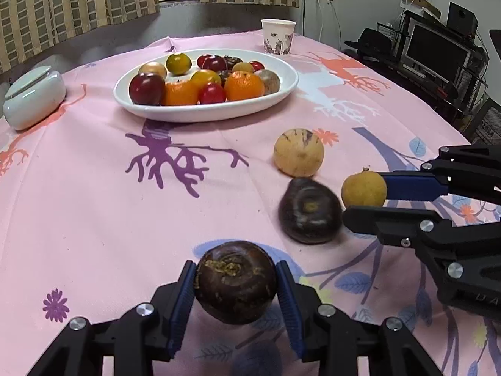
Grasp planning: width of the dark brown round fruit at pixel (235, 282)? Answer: Looks like 3.9 cm.
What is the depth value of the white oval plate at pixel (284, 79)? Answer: Estimated at 29.4 cm.
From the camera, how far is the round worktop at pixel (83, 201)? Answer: Roughly 17.6 cm.
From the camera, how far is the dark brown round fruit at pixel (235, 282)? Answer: It's roughly 10.2 cm from the lens.
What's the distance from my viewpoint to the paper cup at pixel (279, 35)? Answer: Depth: 36.5 cm.
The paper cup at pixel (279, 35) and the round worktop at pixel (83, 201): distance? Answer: It's about 44.2 cm.
